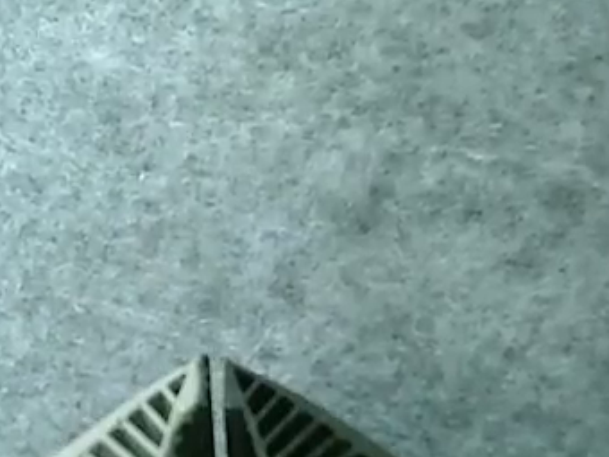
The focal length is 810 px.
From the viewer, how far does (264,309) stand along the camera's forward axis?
0.13 metres

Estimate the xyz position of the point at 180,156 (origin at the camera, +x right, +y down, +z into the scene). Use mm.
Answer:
(-21, -12, 134)

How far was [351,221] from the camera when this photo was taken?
0.430 feet

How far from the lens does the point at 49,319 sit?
0.432 feet

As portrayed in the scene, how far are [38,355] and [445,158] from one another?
7.3 centimetres

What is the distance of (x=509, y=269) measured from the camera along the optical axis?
0.13 metres

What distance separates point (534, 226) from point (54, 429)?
0.08 m

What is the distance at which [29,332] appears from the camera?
0.432 feet

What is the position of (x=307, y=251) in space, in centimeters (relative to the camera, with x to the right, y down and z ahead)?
(0.0, 0.4, 13.0)

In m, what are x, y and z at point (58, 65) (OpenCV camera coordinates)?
(-0.042, -0.028, 0.138)

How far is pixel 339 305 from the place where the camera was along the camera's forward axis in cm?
12.9

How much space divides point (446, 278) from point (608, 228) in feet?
0.09

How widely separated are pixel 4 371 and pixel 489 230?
82 millimetres

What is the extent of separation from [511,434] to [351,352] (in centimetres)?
2.7

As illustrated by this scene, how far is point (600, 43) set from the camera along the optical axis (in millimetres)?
134

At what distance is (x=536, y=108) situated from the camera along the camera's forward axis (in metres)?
0.13

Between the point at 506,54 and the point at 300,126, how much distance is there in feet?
0.12

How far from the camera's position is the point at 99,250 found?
133 mm
